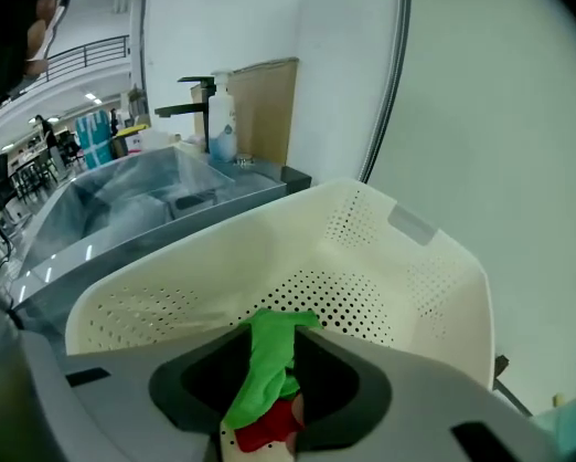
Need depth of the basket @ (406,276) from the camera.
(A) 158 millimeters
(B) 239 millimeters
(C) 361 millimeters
(B)
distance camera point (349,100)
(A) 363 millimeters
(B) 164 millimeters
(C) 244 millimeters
(C)
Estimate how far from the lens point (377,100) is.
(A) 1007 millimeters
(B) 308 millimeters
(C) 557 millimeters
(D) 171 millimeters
(B)
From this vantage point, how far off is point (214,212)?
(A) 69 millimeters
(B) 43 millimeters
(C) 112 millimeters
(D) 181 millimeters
(D)
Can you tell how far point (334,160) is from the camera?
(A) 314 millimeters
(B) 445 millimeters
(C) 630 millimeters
(A)
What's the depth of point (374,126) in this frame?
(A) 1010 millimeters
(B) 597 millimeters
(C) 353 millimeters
(C)
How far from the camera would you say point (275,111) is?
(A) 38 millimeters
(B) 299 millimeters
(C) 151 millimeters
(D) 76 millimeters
(B)
